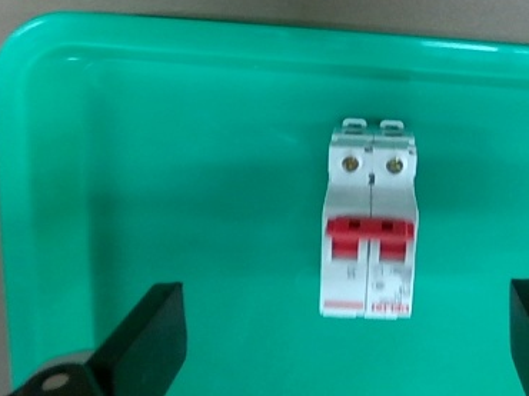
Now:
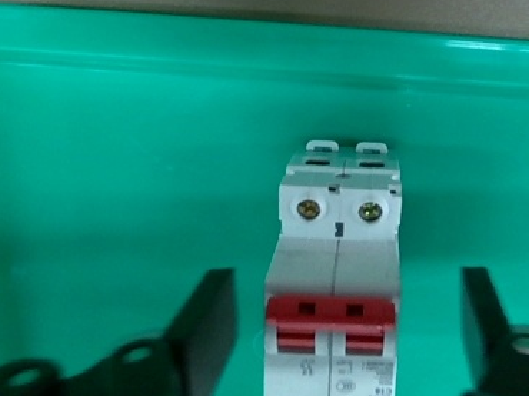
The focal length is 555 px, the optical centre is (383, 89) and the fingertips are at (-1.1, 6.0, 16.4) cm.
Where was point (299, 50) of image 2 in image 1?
[342, 49]
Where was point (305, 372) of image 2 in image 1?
[350, 276]
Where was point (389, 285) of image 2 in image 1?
[410, 211]
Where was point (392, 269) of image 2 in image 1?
[411, 204]
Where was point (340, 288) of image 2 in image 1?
[376, 213]
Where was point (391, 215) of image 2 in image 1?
[409, 167]
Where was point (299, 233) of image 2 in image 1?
[343, 181]
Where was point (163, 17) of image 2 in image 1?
[235, 25]
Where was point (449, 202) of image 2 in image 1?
[451, 167]
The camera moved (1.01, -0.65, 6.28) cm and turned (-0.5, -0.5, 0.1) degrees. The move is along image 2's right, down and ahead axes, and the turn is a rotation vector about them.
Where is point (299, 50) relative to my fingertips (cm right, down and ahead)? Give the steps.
In image 1: (342, 49)
Lens distortion: small
With the camera's turn undone = (342, 49) rotated by (0.5, 0.5, -0.1) degrees = (347, 44)
Parallax in x = 347 − 299 = 48 px
Pixels from centre = 347 − 383 = -36 px
Depth = (focal length × move right − pixels from centre × move ahead) ÷ parallax = (555 × 1.01 − (-36) × 6.28) ÷ 48 = (560.55 − (-226.08)) ÷ 48 = 786.63 ÷ 48 = 16.4 cm
Right of the camera = (x − centre x) × depth ÷ focal length = (299 − 383) × 16.4 ÷ 555 = -2.5 cm
Down from the camera = (y − centre y) × depth ÷ focal length = (50 − 89) × 16.4 ÷ 555 = -1.2 cm
Offset = (right, down, depth) − fingertips = (-2.5, -1.2, 16.4) − (-1.1, 6.0, 16.4) = (-1.4, -7.2, 0.0) cm
Between the fingers? no
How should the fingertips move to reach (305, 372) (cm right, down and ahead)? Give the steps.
In image 1: (350, 276)
Lens distortion: small
With the camera's turn undone = (350, 276) rotated by (0.5, 0.5, -0.1) degrees = (355, 271)
Parallax in y = 271 − 372 = -101 px
Pixels from centre = 271 − 89 = 182 px
Depth = (focal length × move down − pixels from centre × move ahead) ÷ parallax = (555 × (-0.65) − 182 × 6.28) ÷ (-101) = (-360.75 − 1142.96) ÷ (-101) = -1503.71 ÷ (-101) = 14.9 cm
Right of the camera = (x − centre x) × depth ÷ focal length = (305 − 383) × 14.9 ÷ 555 = -2.1 cm
Down from the camera = (y − centre y) × depth ÷ focal length = (372 − 89) × 14.9 ÷ 555 = 7.6 cm
Offset = (right, down, depth) − fingertips = (-2.1, 7.6, 14.9) − (-1.1, 6.0, 16.4) = (-1.0, 1.6, -1.5) cm
Between the fingers? maybe
